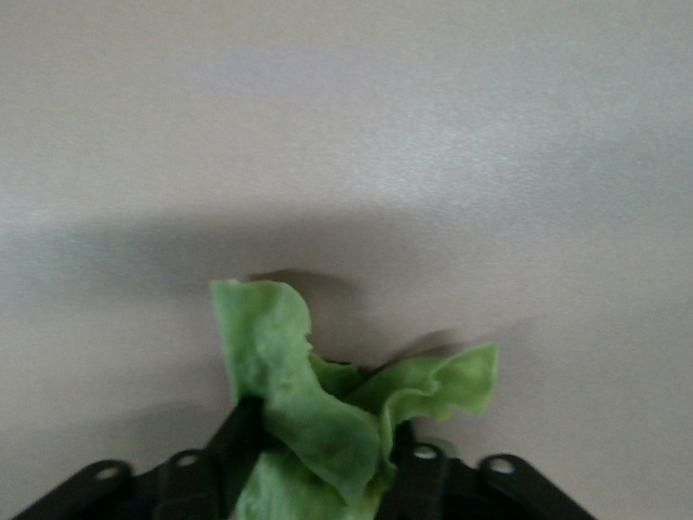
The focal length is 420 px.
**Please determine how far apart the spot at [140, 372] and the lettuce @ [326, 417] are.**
7 cm

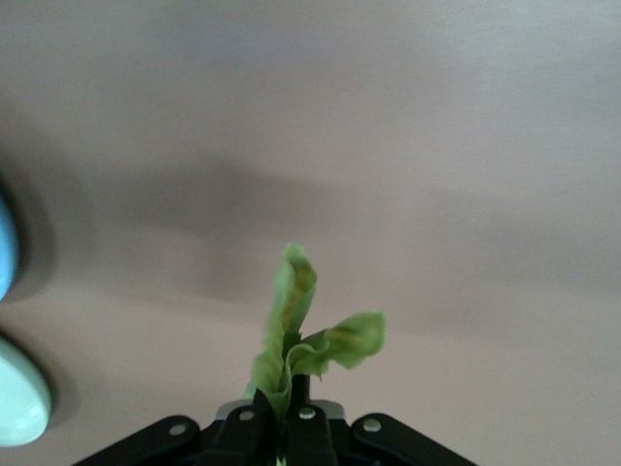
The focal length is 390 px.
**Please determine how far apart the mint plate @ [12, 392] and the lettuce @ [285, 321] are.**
40 cm

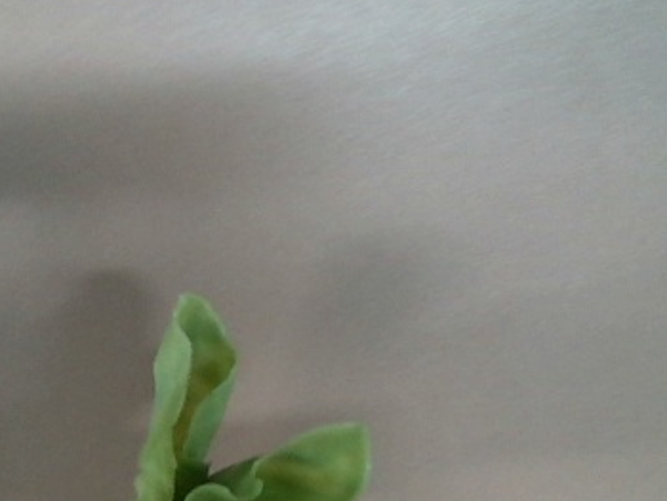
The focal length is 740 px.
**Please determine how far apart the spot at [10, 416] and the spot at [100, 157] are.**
8 cm

